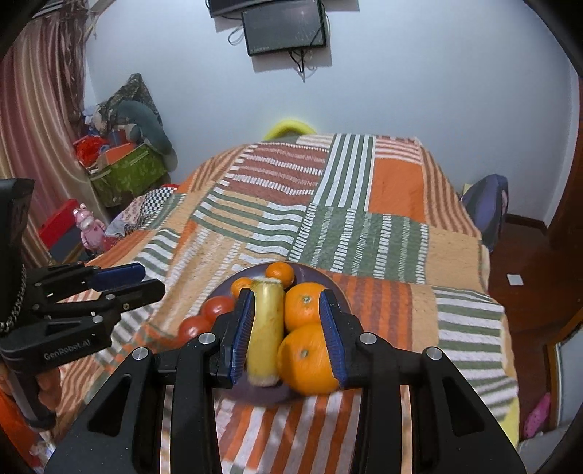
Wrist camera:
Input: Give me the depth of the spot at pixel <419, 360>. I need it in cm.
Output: It's roughly 6.5 centimeters from the lens.
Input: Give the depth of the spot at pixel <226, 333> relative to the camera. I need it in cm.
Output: Somewhere near 7.9 centimeters.
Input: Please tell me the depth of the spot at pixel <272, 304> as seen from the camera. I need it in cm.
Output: The camera is 21.0 centimeters from the spot at pixel <272, 304>.
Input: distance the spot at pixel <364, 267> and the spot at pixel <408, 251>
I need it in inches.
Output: It's about 3.2 inches.
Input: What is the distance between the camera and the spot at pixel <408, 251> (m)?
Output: Roughly 0.322 meters from the viewpoint.
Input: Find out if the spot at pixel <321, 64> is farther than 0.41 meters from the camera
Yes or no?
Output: yes
